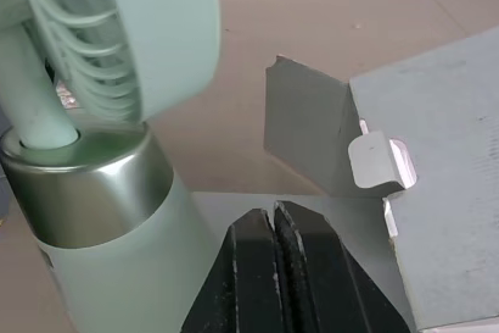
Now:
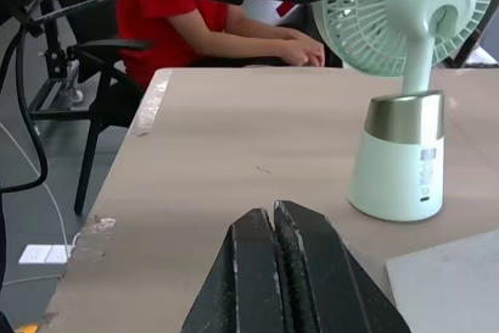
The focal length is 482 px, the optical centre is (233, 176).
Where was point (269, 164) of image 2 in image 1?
[239, 25]
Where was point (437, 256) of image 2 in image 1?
[395, 72]
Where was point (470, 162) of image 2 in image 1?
[436, 21]
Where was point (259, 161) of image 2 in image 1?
[229, 23]
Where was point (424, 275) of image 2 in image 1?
[382, 87]
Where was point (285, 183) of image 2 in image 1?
[254, 42]
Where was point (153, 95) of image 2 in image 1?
out of view
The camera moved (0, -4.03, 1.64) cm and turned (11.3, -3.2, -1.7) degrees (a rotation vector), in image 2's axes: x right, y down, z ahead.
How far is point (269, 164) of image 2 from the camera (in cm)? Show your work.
Match in image 1: (239, 25)
Lens distortion: small
Without the rotation = (239, 25) rotated by (-11.3, 3.2, 1.7) degrees = (268, 125)
Shift in y = 125 − 164 = -39 px
Pixels from centre = 125 − 176 = -51 px
Depth = (focal length × move down − pixels from centre × move ahead) ÷ shift = (482 × (-4.03) − (-51) × 1.64) ÷ (-39) = (-1942.46 − (-83.64)) ÷ (-39) = -1858.82 ÷ (-39) = 47.7 cm
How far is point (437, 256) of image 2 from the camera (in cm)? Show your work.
Match in image 1: (395, 72)
Lens distortion: small
Without the rotation = (395, 72) rotated by (-11.3, 3.2, 1.7) degrees = (423, 173)
Shift in y = 173 − 256 = -83 px
Pixels from centre = 173 − 176 = -3 px
Depth = (focal length × move down − pixels from centre × move ahead) ÷ shift = (482 × (-4.03) − (-3) × 1.64) ÷ (-83) = (-1942.46 − (-4.92)) ÷ (-83) = -1937.54 ÷ (-83) = 23.3 cm
